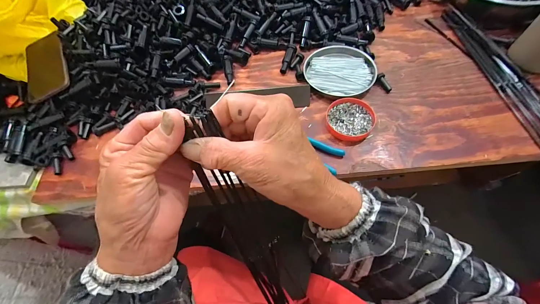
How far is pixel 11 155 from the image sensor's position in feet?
1.45

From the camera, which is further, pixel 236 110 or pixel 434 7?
pixel 434 7

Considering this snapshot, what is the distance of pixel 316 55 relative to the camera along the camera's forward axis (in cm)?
51.8

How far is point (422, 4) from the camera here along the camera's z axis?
60.8cm

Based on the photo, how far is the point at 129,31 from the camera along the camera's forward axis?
52.1 cm

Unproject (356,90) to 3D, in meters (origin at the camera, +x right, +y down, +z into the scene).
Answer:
(0.163, -0.116, 0.473)

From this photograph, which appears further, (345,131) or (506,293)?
(345,131)

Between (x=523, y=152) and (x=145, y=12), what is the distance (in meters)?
0.75

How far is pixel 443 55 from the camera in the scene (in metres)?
0.52

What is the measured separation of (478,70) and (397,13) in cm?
22.9

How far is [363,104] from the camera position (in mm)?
445

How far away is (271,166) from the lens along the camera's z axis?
174 millimetres

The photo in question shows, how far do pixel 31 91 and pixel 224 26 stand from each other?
0.40 m

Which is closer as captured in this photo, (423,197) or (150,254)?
(150,254)

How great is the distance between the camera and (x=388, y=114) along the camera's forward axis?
0.45m

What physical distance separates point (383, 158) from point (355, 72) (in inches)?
7.63

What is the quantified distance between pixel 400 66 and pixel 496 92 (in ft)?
0.56

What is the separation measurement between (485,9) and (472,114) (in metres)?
0.29

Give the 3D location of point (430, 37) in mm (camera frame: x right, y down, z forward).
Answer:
(352, -250, 547)

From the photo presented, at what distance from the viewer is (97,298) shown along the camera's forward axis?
181 mm

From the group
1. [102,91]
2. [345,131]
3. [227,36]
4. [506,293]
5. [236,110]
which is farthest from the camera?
[227,36]

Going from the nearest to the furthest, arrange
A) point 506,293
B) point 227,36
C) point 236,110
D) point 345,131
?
point 236,110 < point 506,293 < point 345,131 < point 227,36

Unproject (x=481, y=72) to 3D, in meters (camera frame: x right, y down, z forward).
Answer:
(0.410, -0.154, 0.484)
